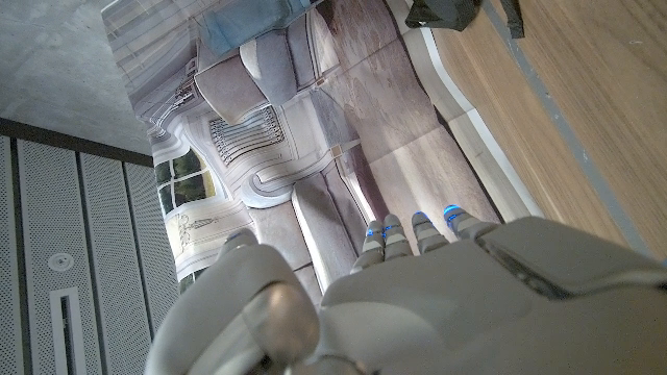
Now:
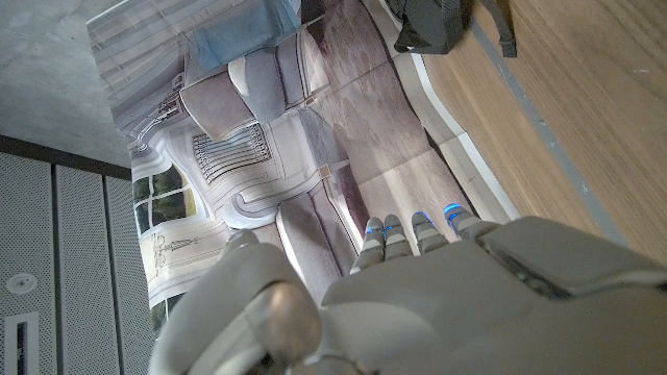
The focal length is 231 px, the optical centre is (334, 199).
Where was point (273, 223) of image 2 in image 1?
[289, 201]
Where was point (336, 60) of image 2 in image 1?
[345, 40]
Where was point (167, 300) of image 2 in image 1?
[194, 273]
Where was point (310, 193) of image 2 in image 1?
[322, 172]
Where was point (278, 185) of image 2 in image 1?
[292, 166]
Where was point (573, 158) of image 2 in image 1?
[575, 129]
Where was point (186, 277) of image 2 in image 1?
[209, 253]
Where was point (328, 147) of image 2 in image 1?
[339, 127]
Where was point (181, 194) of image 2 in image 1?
[201, 176]
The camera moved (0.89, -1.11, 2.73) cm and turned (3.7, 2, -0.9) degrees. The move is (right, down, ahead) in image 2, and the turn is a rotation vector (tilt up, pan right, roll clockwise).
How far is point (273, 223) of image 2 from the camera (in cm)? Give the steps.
In image 1: (289, 201)
Lens distortion: small
Without the rotation = (289, 201) rotated by (-3.7, -2, 0.9) degrees = (280, 215)
Disparity in y = 215 - 223 = -8 px, too small to triangulate
Estimated depth ≈ 53.1 cm
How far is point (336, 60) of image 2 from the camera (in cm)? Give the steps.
In image 1: (345, 40)
Lens distortion: small, but non-square pixels can throw off triangulation
Estimated depth ≈ 54.5 cm
